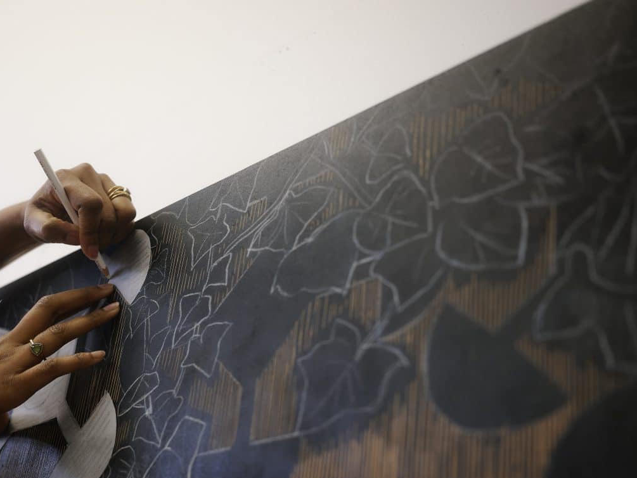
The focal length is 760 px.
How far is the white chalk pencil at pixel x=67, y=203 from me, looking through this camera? Roughly 609 millimetres.
